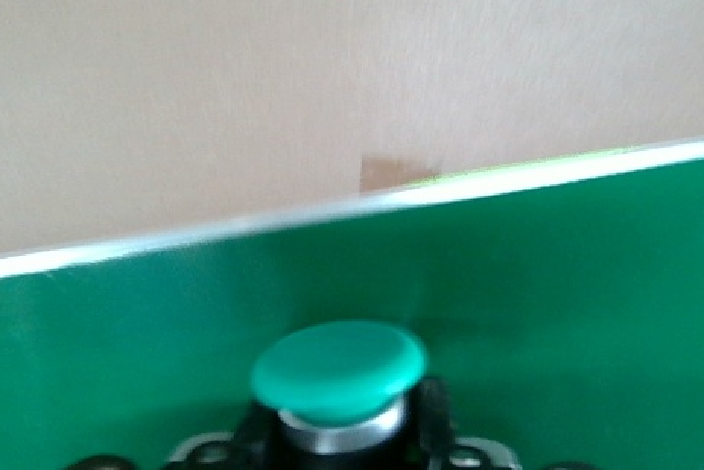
<question>Compute the real length of the green-capped button. Use inches.</question>
<answer>1.6</answer>
<question>What distance is the green-capped button from the camera at, in inches?</question>
<answer>5.1</answer>
